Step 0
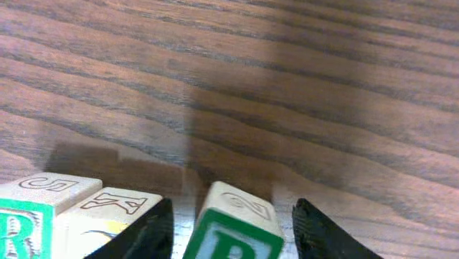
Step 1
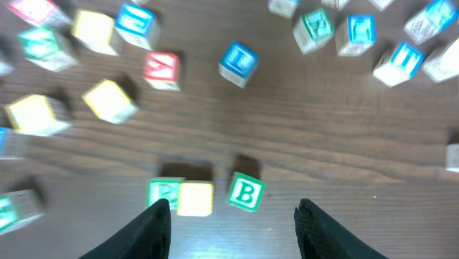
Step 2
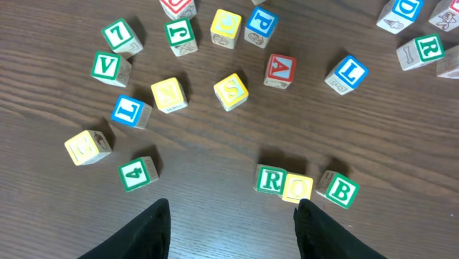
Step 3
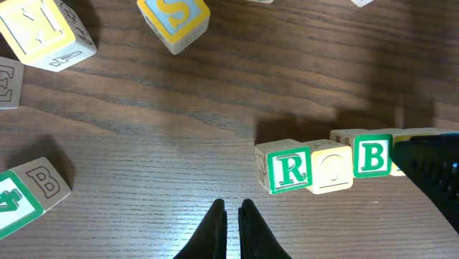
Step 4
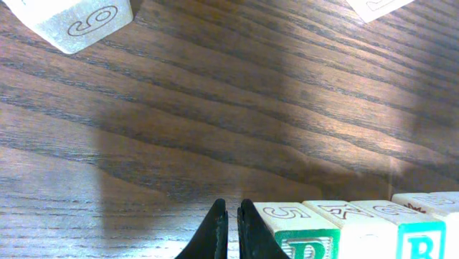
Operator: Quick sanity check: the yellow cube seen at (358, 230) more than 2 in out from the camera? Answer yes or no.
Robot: Yes
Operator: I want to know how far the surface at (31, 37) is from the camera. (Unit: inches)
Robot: 3.4 in
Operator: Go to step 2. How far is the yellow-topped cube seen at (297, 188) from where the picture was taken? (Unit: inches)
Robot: 10.0 in
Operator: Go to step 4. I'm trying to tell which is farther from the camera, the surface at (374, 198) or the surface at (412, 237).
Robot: The surface at (374, 198)
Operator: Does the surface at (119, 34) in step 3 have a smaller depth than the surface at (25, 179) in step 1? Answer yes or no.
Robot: Yes
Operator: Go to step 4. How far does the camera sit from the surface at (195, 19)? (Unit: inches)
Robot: 4.0 in
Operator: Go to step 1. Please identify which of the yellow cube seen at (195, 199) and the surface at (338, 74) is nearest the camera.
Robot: The yellow cube seen at (195, 199)
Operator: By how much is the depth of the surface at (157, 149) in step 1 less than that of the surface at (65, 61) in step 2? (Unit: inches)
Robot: 1.6 in
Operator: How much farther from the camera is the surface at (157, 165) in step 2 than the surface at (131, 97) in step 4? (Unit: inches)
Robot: 7.4 in
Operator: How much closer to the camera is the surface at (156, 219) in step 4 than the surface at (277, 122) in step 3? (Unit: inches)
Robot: 3.0 in
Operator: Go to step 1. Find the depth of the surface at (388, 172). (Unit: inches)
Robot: 10.6 in
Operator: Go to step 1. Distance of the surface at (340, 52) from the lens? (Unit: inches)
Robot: 11.0 in
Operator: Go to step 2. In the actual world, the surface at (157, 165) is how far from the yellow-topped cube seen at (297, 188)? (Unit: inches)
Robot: 6.6 in
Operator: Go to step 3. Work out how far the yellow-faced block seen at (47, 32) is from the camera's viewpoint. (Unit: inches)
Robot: 4.7 in
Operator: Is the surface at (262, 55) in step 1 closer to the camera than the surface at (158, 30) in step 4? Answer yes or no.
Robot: No
